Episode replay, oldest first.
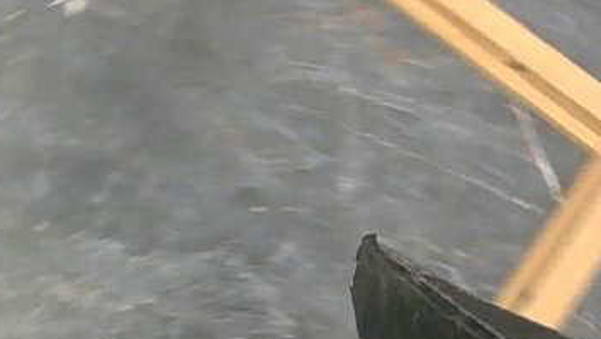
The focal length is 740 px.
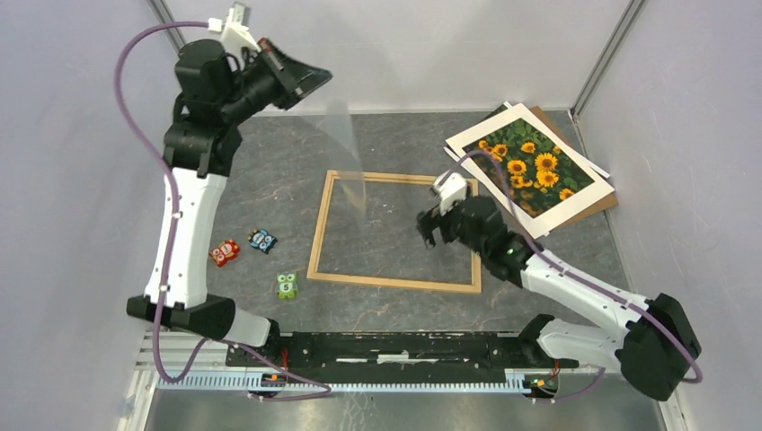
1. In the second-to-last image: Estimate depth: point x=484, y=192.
33.9 cm
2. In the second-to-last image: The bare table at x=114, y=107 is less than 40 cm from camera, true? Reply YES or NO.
YES
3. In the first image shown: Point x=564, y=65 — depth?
35.4 cm
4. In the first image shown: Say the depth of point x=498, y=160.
34.4 cm
